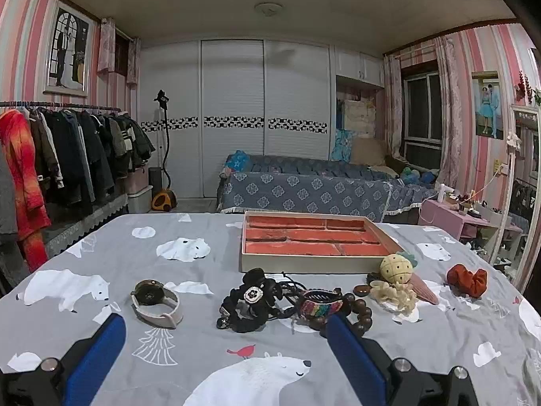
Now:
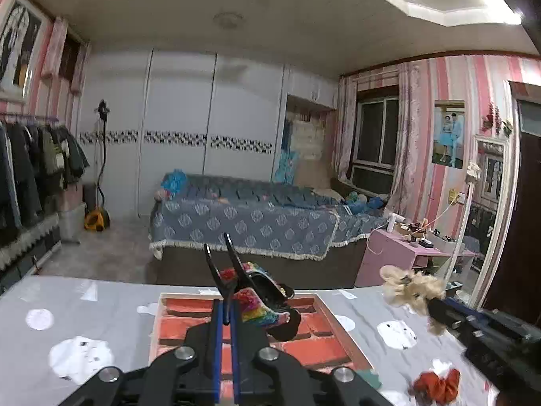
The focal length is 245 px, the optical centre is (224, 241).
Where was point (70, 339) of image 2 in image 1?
[173, 240]
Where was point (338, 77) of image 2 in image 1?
[381, 56]
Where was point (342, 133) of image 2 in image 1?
[392, 110]
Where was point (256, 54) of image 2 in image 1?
[300, 38]
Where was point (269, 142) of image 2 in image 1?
[324, 122]
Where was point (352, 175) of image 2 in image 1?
[405, 151]
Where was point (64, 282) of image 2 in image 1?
[160, 214]
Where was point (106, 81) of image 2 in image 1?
[160, 73]
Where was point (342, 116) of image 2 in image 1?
[390, 94]
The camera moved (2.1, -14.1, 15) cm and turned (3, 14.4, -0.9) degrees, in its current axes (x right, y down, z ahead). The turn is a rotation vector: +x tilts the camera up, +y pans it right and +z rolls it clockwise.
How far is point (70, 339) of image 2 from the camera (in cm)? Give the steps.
In image 1: (173, 240)
Lens distortion: too large to triangulate
Depth by eye ≈ 32.5 cm
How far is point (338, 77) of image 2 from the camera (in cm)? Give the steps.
In image 1: (381, 56)
Lens distortion: too large to triangulate
Depth by eye ≈ 298.9 cm
